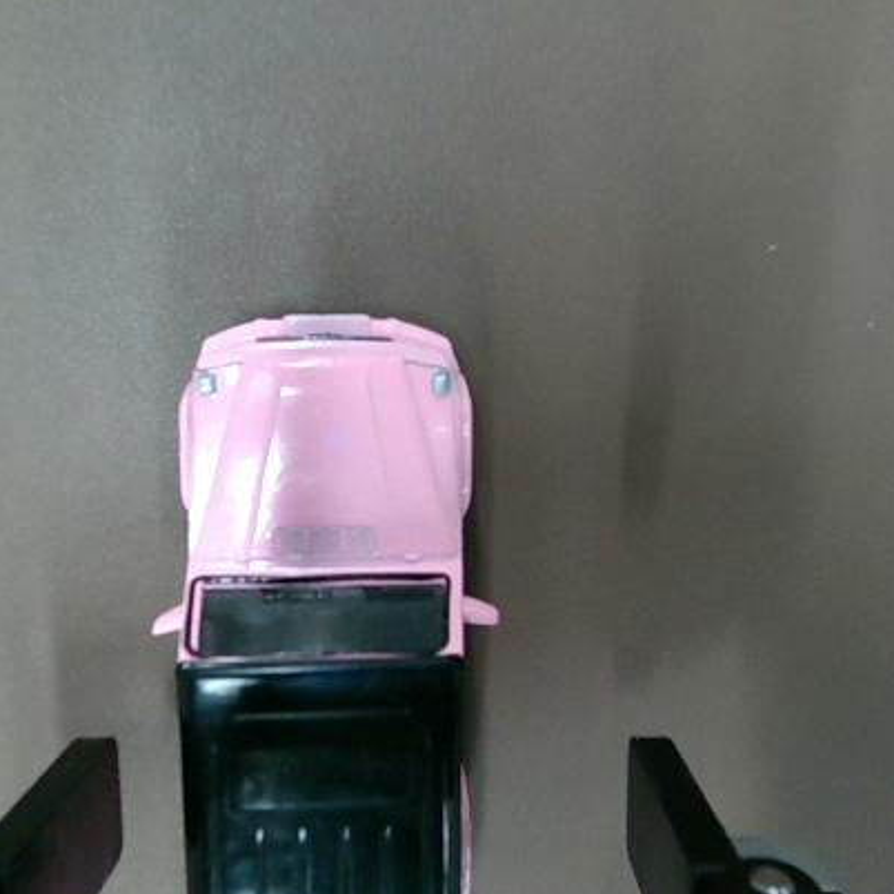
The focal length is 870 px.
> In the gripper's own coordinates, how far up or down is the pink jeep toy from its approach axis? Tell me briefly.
About 3.6 cm up.
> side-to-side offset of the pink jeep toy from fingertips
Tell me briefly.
That's 0.6 cm to the left.
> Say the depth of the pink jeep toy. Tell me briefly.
Roughly 13.3 cm from the viewpoint.
